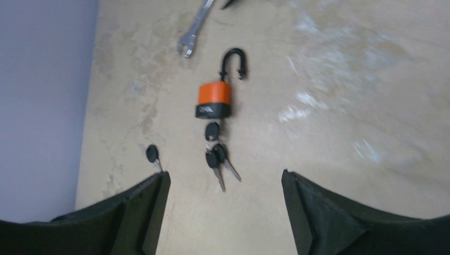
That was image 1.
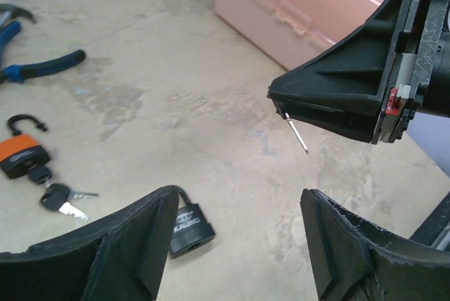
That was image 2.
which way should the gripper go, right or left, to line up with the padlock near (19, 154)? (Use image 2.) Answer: left
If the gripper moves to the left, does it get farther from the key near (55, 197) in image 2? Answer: nope
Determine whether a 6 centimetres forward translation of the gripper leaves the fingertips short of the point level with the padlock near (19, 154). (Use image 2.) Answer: yep
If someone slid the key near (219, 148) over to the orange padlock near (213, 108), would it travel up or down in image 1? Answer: up
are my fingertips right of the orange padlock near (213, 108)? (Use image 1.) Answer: yep
